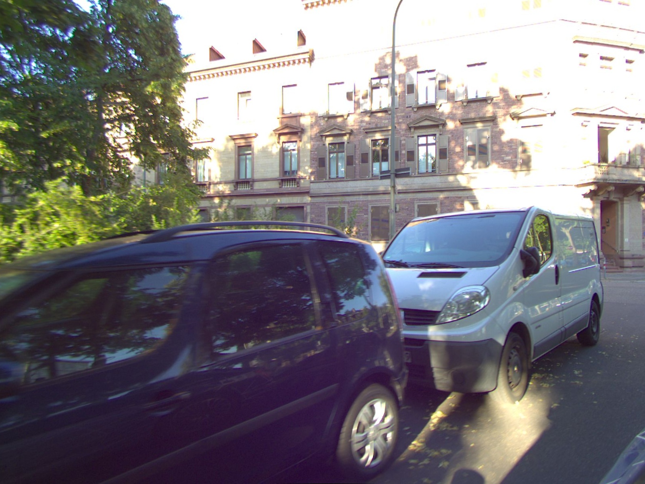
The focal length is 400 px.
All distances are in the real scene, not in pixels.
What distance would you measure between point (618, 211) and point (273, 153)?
2067 centimetres

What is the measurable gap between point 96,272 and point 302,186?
24.4 meters

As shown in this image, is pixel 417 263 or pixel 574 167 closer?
pixel 417 263

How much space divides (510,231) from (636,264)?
23.4 meters

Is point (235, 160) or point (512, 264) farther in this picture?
point (235, 160)

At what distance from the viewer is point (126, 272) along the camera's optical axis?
183 cm

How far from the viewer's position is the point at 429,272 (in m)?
4.13

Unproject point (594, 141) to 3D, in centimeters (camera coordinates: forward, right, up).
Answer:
(2144, 1470, 521)

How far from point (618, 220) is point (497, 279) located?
23536 mm

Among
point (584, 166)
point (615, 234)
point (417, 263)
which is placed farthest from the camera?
point (615, 234)

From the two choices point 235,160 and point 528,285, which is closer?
point 528,285

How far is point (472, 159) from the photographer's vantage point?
2251 cm

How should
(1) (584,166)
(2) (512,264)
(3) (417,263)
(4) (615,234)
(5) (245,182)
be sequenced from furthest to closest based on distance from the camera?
1. (5) (245,182)
2. (4) (615,234)
3. (1) (584,166)
4. (3) (417,263)
5. (2) (512,264)

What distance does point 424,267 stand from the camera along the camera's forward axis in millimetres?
4343

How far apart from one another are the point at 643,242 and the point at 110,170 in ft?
92.4

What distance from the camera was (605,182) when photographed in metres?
20.8

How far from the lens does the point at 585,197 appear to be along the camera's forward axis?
21150 millimetres

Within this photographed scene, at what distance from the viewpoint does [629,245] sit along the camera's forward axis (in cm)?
2167

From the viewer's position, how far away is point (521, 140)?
2173 cm

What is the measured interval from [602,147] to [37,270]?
31.9 m

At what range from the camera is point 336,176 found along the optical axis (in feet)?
83.0

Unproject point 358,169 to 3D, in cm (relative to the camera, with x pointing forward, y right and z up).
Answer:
(2472, 227, 432)

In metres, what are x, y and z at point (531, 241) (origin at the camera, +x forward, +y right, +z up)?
(4.68, 2.46, 0.01)
